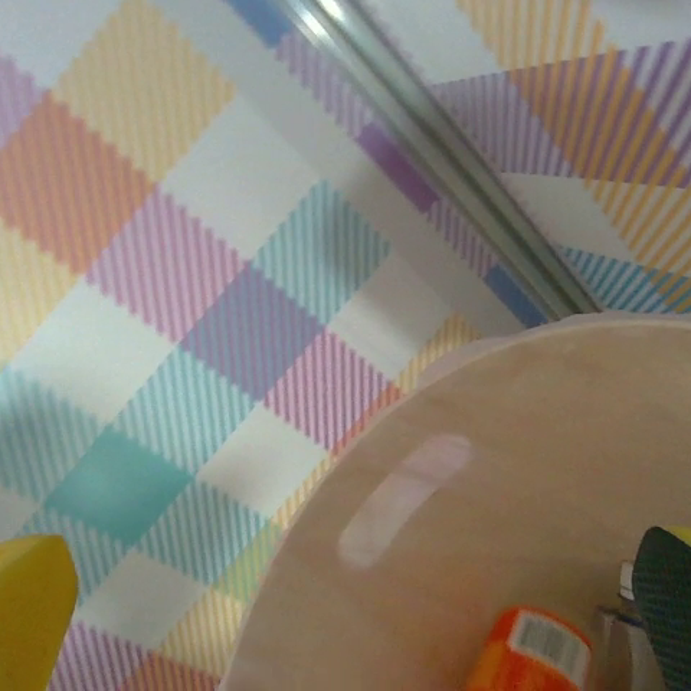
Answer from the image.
Would you be wrong to say the cream bin located at (539, 477) is in neither the centre nor the right of the picture?
=> yes
To find the cream bin located at (539, 477) in a copy of this photo rotated 180 degrees, should you look on the left or right?
=> left
